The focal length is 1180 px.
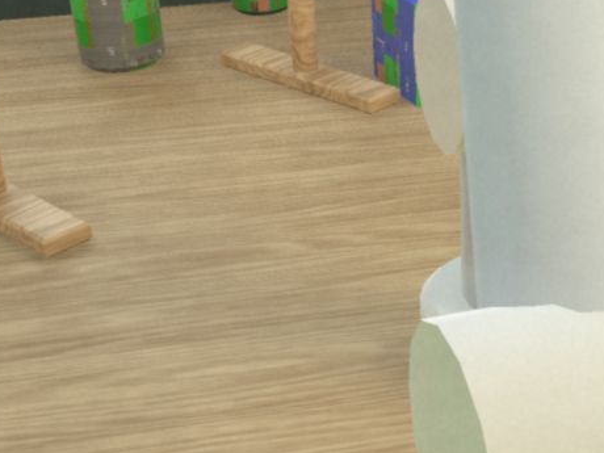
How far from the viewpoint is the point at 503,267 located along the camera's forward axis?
28.3 centimetres

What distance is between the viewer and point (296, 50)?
2.796ft

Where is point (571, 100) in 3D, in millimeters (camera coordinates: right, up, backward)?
(67, 31, -289)

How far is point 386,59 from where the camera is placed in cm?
84.7

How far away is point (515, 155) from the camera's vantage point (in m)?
0.289

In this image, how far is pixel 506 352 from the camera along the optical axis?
25.4 centimetres

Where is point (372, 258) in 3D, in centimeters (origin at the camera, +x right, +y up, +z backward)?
(3.8, -1.7, -63.6)

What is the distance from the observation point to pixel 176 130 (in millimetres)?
809

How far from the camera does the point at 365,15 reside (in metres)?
1.006

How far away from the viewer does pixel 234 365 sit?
55.5 cm

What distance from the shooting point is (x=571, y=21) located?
0.981ft
